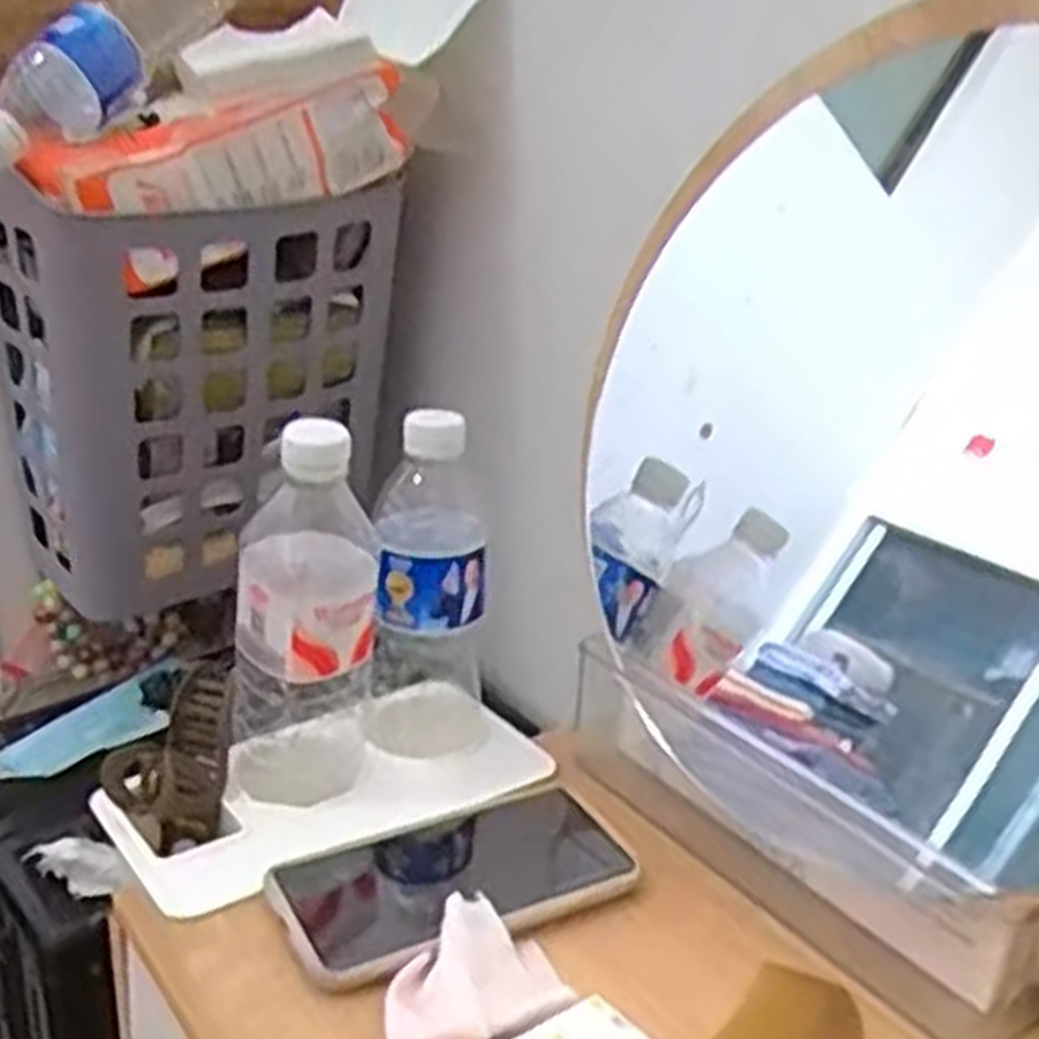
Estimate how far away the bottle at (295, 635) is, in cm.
62.0
